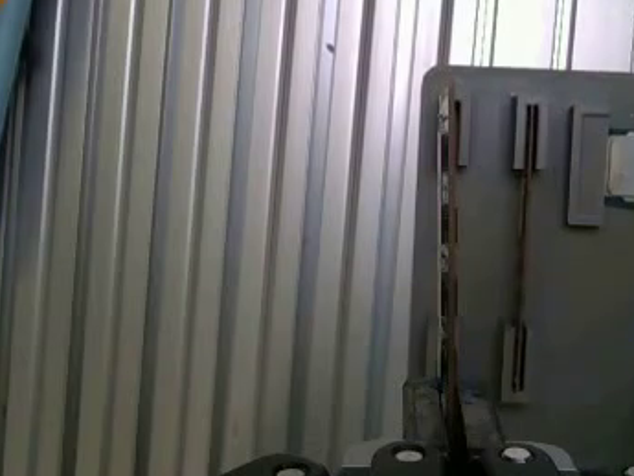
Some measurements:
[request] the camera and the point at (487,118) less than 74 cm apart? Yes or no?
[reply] yes
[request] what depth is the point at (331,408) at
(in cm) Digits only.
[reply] 37.9
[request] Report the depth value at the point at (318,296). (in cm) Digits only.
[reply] 37.6
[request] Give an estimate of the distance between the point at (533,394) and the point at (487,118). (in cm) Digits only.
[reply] 13.7
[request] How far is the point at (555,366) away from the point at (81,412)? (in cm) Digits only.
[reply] 24.6
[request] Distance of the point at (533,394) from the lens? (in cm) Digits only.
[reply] 35.5
